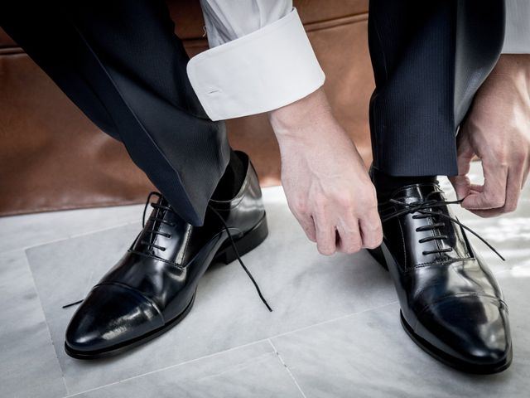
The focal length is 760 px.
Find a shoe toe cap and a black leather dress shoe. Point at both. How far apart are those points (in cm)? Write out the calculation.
Shoe toe cap: pixel (110, 319), depth ≈ 70.3 cm
Black leather dress shoe: pixel (164, 272), depth ≈ 74.1 cm
Gap across the image ≈ 6.0 cm
Depth gap = 74.1 − 70.3 = 3.8 cm
Total distance = √(gap across the image² + depth gap²) = √(6.0² + 3.8²) = 7.1 cm
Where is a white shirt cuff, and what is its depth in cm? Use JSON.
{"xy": [257, 71], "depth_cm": 62.6}
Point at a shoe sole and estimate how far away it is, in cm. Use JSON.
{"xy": [220, 255], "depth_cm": 84.0}
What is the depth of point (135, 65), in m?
0.662
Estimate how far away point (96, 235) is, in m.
0.950
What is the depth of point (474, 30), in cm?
66.0
